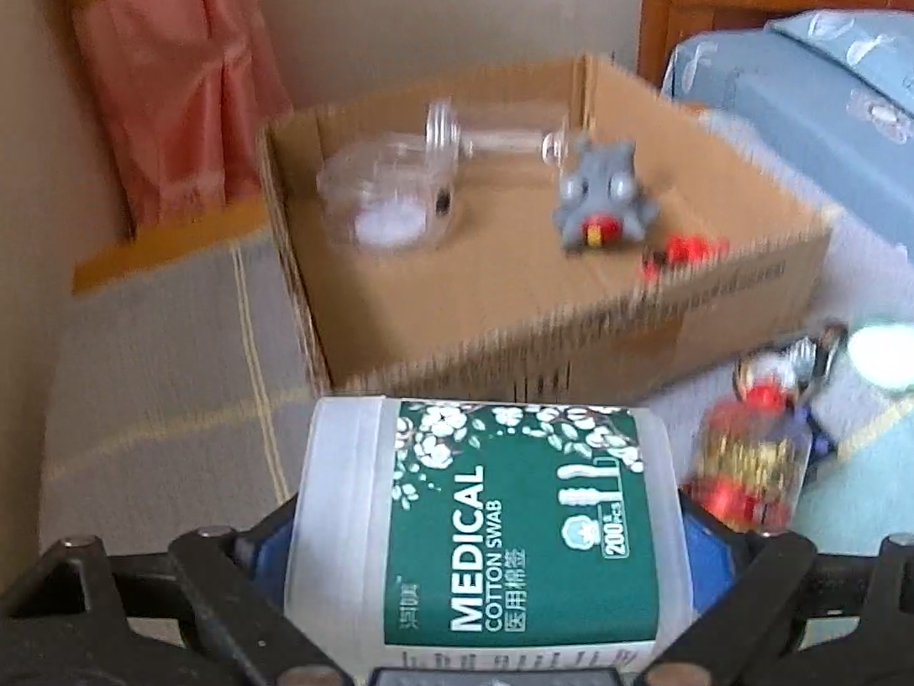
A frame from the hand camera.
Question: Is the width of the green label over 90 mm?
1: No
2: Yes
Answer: 1: No

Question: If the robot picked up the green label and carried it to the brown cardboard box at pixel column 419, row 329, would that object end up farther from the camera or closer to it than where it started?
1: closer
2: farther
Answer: 2: farther

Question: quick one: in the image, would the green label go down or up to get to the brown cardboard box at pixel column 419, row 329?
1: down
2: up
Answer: 2: up

